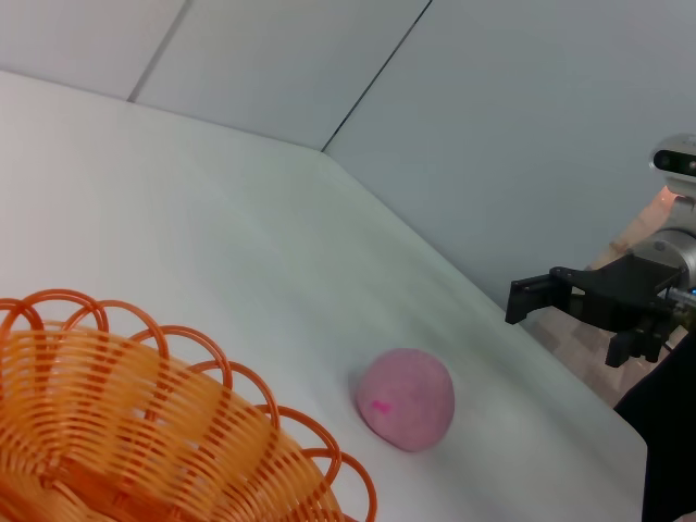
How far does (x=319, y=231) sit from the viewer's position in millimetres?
666

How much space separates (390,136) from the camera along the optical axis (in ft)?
3.09

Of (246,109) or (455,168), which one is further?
(455,168)

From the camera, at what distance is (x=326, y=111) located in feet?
2.96

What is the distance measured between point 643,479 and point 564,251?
0.972ft

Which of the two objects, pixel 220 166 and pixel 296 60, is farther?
pixel 296 60

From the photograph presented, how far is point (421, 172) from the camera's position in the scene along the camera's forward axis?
929mm

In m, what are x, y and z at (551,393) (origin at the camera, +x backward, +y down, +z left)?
(-0.721, 0.140, -0.228)

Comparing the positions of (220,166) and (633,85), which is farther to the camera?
(633,85)

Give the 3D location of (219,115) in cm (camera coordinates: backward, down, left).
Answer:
(-73.3, -16.4, 13.4)

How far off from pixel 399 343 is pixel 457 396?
64mm

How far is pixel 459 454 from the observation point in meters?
0.47

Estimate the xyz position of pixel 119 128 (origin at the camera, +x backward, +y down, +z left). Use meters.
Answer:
(-0.551, -0.112, 0.183)

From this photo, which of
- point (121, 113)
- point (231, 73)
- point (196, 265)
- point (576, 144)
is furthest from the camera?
point (576, 144)

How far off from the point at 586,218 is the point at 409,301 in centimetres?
31.9

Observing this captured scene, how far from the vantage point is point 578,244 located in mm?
853

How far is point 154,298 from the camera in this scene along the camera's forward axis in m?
0.38

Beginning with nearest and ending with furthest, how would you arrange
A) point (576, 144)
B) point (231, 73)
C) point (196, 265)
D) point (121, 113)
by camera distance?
1. point (196, 265)
2. point (121, 113)
3. point (231, 73)
4. point (576, 144)

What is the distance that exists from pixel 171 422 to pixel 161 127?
16.14 inches

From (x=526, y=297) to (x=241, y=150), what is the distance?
386 mm

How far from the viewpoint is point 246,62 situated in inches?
27.69

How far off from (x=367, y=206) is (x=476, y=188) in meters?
0.15

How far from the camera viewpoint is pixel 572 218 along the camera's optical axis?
0.85m
